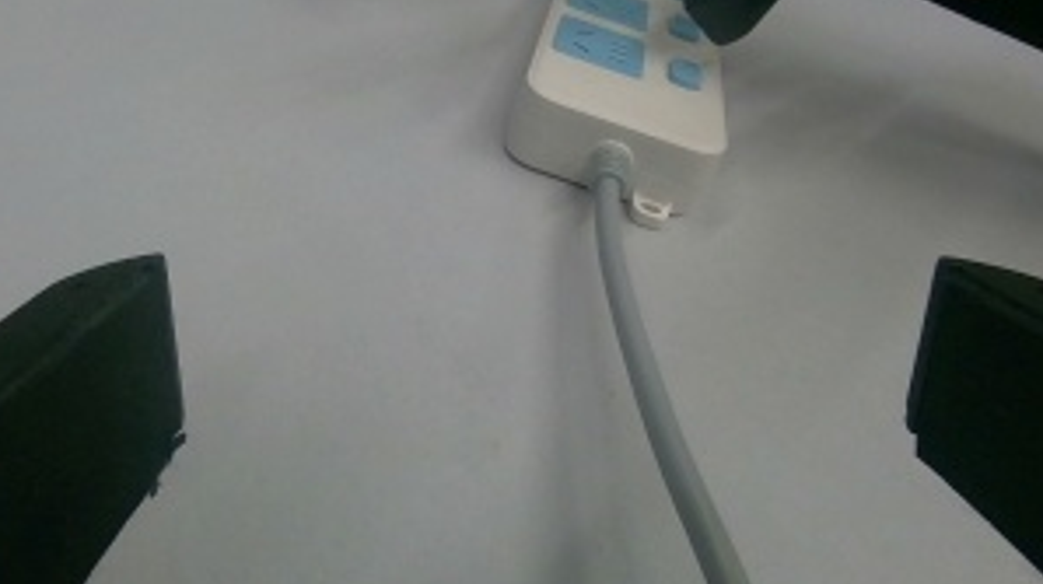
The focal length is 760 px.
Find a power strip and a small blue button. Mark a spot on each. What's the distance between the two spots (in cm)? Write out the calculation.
Power strip: pixel (624, 64), depth ≈ 27.7 cm
Small blue button: pixel (687, 75), depth ≈ 28.4 cm
Gap across the image ≈ 2.5 cm
Depth gap = 28.4 − 27.7 = 0.7 cm
Distance = √(gap across the image² + depth gap²) = √(2.5² + 0.7²) = 2.6 cm
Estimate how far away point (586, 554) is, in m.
0.164
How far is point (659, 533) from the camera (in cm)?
17.2
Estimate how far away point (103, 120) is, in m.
0.232
